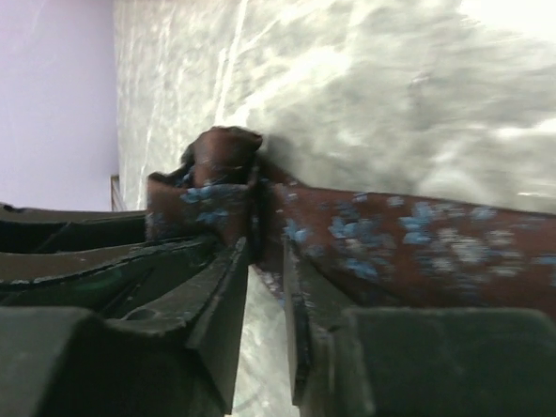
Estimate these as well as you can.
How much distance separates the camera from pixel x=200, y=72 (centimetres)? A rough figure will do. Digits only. 26
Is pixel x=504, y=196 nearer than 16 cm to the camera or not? Yes
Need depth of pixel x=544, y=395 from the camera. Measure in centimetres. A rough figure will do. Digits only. 3
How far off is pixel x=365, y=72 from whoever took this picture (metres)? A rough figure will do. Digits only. 0.13
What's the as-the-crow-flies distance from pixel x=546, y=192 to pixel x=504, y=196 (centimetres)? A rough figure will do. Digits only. 1
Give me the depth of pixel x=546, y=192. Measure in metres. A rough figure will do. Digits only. 0.09
